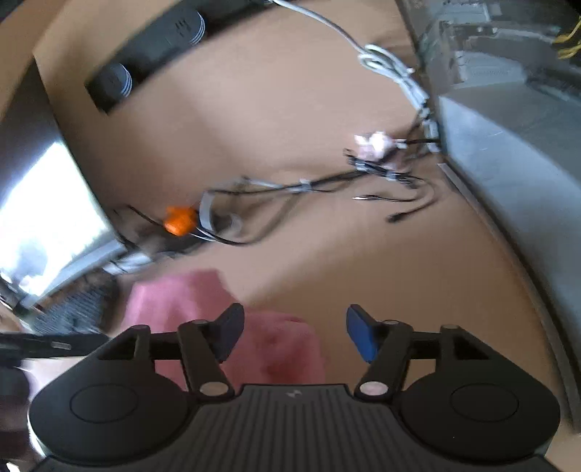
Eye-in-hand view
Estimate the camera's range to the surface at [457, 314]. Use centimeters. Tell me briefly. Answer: Around 19.2 centimeters.
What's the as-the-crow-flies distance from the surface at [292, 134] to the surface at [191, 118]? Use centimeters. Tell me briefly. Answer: Looks like 16.5 centimeters.
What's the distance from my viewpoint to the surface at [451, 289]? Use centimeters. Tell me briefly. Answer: It's roughly 21.1 centimeters from the lens.
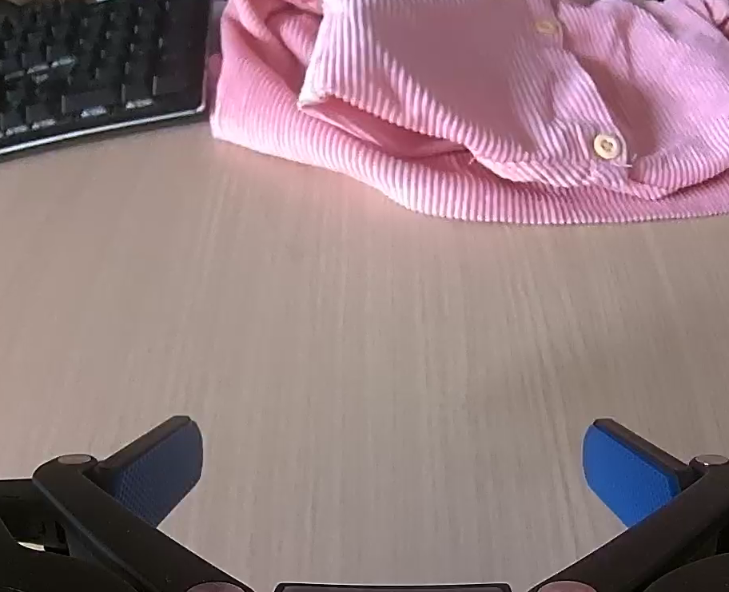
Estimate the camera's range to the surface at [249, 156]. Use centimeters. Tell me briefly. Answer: Around 29.4 centimeters.
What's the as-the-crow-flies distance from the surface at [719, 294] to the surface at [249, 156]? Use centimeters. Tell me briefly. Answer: Looks like 23.3 centimeters.
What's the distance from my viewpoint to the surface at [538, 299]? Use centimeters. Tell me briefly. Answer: It's roughly 23.1 centimeters from the lens.
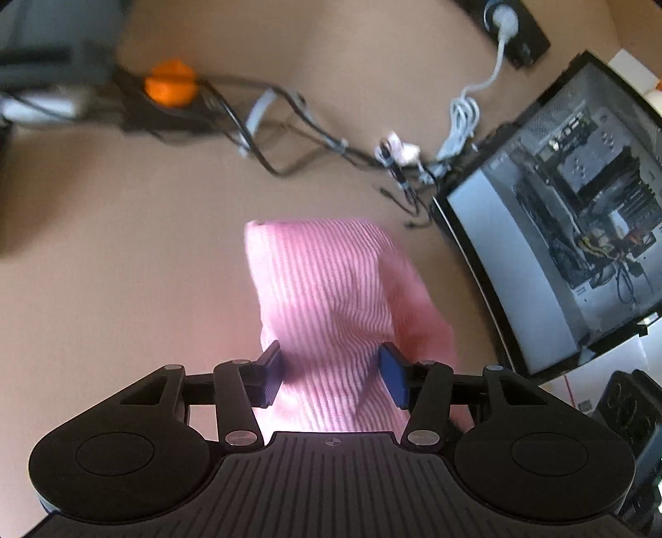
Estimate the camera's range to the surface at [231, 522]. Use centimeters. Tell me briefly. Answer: Around 3.7 centimeters.
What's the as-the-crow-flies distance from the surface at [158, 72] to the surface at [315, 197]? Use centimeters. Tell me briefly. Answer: Looks like 23.6 centimeters.
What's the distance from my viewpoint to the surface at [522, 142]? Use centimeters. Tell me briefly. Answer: It's roughly 40.3 centimeters from the lens.
